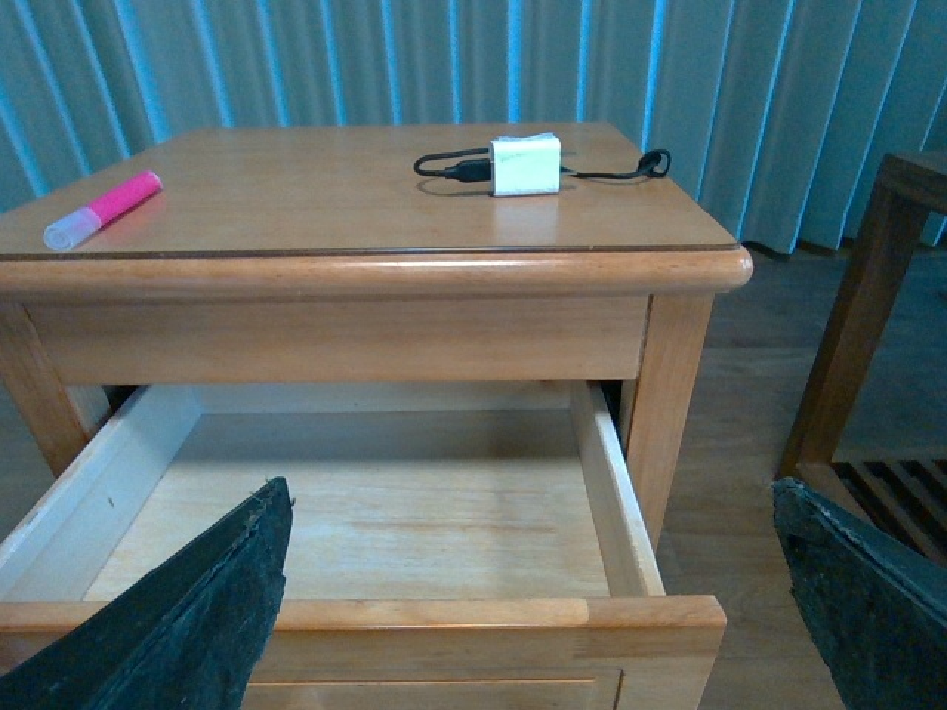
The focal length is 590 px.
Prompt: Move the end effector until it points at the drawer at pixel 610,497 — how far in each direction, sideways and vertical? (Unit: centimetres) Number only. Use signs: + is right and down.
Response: [+7.4, +18.2]

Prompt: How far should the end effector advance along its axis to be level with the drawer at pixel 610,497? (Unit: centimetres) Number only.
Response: 19.4

